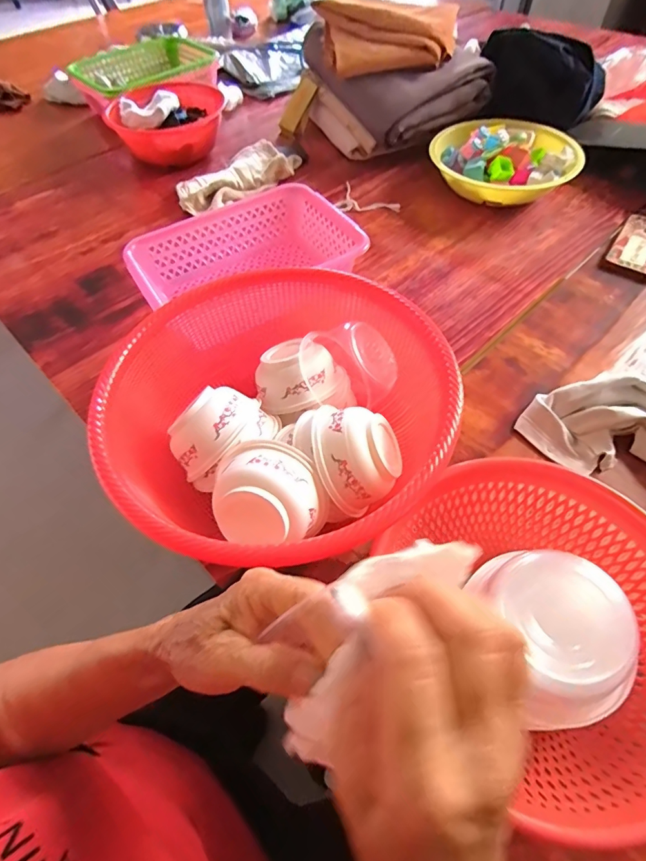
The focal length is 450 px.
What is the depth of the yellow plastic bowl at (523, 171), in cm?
80.0
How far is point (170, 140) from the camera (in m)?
0.887
